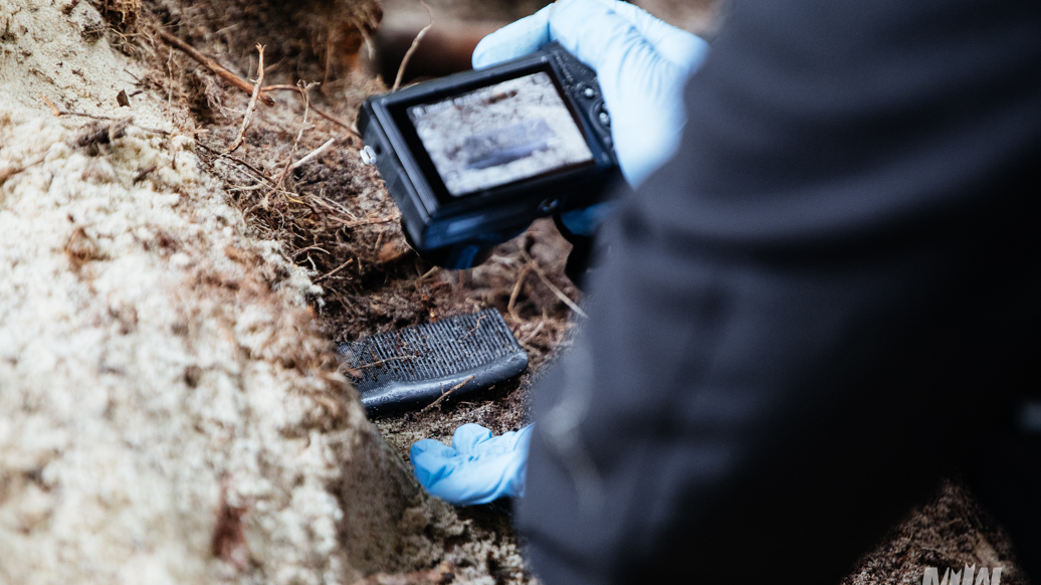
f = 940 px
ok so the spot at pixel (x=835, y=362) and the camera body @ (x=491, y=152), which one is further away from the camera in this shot The camera body @ (x=491, y=152) is further.
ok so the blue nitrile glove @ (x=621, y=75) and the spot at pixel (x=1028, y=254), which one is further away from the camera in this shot The blue nitrile glove @ (x=621, y=75) is further.
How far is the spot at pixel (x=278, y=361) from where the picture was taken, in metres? It's 0.367 metres away.
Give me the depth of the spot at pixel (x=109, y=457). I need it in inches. Roughly 12.4 inches from the viewpoint.
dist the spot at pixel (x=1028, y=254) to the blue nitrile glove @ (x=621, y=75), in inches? It's about 7.6 inches.
